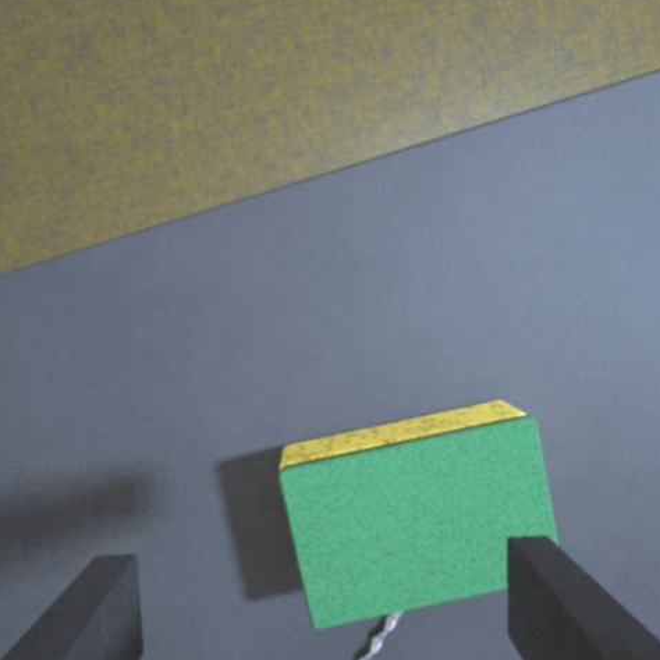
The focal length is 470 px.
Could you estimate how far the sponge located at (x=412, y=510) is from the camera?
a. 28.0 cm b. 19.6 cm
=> b
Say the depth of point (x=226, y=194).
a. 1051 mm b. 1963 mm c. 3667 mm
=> a
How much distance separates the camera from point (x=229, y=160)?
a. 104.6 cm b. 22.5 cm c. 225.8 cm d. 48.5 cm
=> a
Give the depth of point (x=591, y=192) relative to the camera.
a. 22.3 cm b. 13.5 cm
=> a
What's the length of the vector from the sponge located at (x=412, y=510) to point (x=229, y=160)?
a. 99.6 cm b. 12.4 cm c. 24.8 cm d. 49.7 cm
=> a
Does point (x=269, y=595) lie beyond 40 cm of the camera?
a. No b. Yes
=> a
